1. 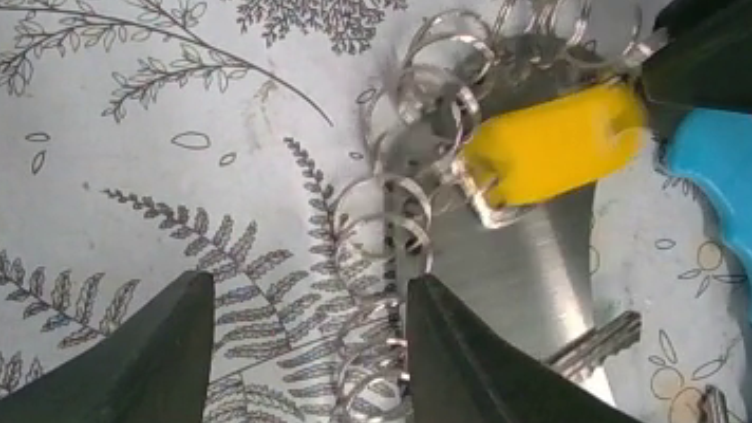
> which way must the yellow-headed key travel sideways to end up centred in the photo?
Left
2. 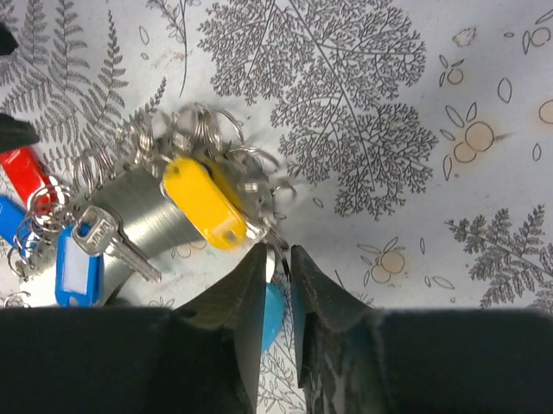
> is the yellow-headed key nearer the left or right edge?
Left
